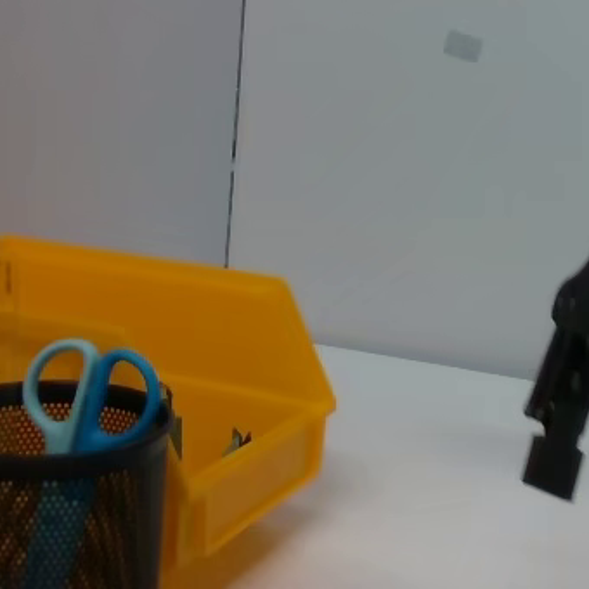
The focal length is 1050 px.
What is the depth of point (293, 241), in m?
0.902
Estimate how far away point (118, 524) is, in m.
0.337
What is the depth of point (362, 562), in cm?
49.4
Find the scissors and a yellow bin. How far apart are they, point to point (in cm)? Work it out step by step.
Scissors: pixel (63, 501), depth ≈ 32.4 cm
Yellow bin: pixel (226, 338), depth ≈ 54.3 cm
Difference in the image plane ≈ 2.0 cm
Depth difference = 54.3 - 32.4 = 21.9 cm
Total distance = sqrt(difference in the image plane^2 + depth difference^2) = sqrt(2.0^2 + 21.9^2) = 22.0 cm
